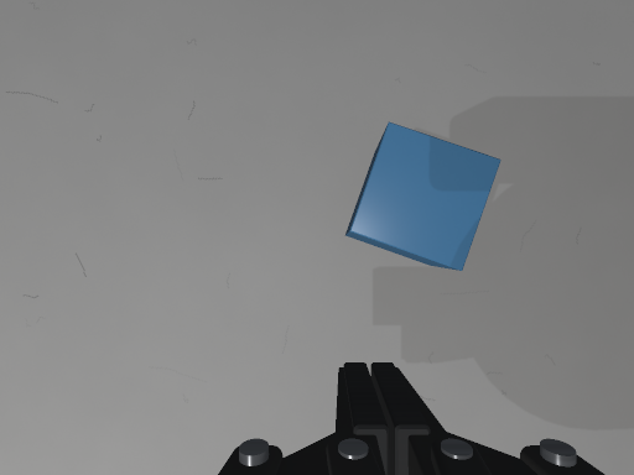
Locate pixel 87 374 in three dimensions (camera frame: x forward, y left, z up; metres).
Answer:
(0.163, 0.105, -0.062)

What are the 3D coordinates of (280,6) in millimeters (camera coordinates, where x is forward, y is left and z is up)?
(165, 17, 107)

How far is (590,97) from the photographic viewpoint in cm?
15.9

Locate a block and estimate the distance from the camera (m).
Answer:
(422, 198), 0.121 m

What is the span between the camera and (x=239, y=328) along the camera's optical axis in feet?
0.530

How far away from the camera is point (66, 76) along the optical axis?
16.8 cm

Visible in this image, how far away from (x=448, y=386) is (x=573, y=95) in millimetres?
140

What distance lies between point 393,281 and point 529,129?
3.58 inches

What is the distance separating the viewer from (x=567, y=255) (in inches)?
6.19

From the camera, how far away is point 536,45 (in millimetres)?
160

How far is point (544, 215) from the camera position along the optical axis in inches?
6.22

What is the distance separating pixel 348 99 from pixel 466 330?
0.116 meters

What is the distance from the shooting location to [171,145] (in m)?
0.165

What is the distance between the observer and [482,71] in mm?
161

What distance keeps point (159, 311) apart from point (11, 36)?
0.148 m
